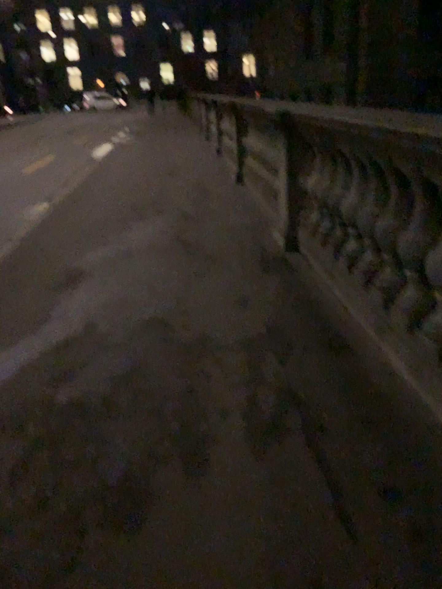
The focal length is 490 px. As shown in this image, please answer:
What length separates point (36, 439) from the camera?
1977mm

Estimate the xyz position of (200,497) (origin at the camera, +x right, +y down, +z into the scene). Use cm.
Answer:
(-7, 69, 163)

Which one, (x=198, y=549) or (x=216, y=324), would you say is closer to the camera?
(x=198, y=549)

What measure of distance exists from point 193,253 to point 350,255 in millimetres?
1515

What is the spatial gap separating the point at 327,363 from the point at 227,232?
92.8 inches

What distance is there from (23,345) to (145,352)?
0.72 metres

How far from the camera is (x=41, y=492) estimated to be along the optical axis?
1711 mm

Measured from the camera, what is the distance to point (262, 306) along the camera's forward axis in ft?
9.69

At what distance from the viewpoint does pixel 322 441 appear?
1.83m

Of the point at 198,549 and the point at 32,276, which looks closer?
the point at 198,549

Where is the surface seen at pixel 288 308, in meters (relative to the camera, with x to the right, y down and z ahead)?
(0.40, 0.12, 2.89)

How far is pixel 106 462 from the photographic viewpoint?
182 centimetres

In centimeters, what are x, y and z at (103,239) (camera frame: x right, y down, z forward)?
(-109, -46, 461)

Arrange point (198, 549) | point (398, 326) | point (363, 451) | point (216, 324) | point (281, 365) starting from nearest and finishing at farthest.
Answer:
point (198, 549) < point (363, 451) < point (398, 326) < point (281, 365) < point (216, 324)

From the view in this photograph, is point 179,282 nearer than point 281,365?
No

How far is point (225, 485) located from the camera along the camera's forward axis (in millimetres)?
1670

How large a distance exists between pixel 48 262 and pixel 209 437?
2.73 meters

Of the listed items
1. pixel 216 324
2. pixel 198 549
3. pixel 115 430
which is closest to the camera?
pixel 198 549

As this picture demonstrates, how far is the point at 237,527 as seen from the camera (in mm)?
1510

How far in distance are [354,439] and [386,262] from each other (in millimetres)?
881

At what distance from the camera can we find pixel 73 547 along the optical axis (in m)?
1.50

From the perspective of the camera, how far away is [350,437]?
1830 mm

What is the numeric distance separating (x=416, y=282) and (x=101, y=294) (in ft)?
6.78
